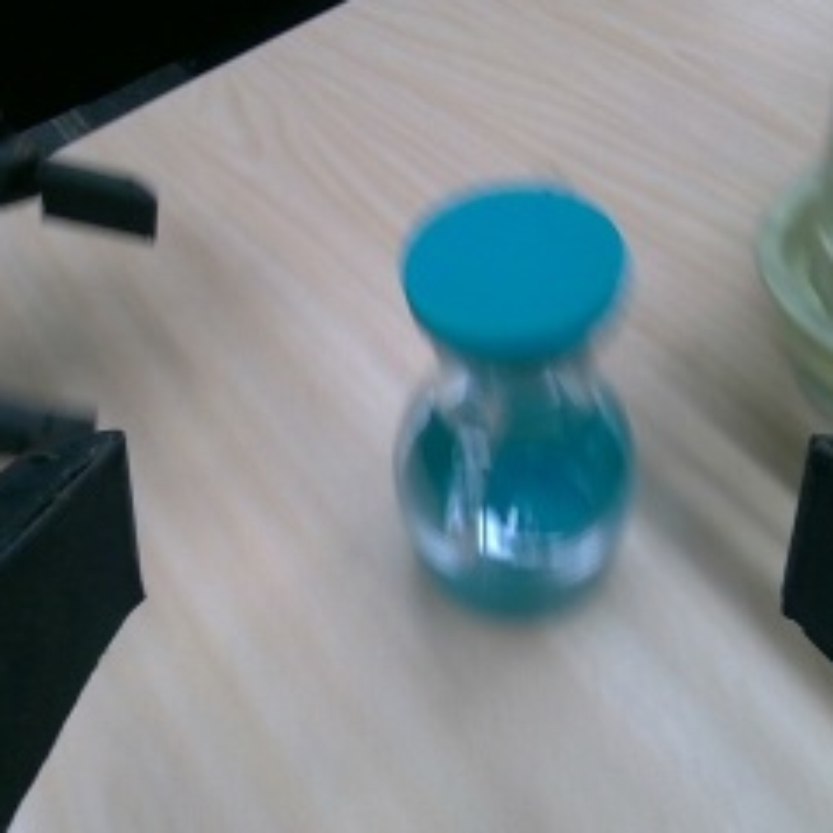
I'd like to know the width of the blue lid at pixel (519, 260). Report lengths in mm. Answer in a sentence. For the blue lid at pixel (519, 260), the width is 41 millimetres.
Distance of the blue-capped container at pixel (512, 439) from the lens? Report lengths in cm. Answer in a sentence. In camera coordinates, the blue-capped container at pixel (512, 439) has a depth of 17.0 centimetres.
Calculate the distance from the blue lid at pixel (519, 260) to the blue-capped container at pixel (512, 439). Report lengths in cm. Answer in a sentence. The Euclidean distance from the blue lid at pixel (519, 260) to the blue-capped container at pixel (512, 439) measures 4.3 centimetres.
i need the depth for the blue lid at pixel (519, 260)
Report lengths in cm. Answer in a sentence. The z-distance from the camera to the blue lid at pixel (519, 260) is 14.4 centimetres.
